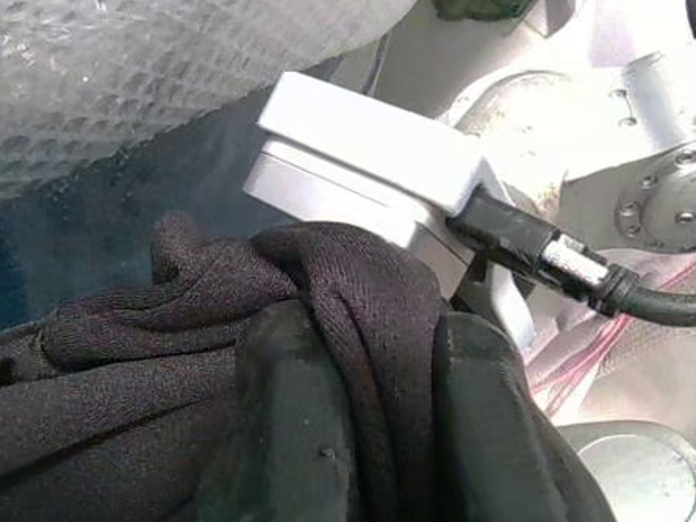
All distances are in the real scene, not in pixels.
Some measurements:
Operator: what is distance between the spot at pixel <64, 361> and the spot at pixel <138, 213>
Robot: 110 mm
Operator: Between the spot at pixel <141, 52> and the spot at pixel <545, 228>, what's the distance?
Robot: 103 mm
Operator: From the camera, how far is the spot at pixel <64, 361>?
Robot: 122 mm
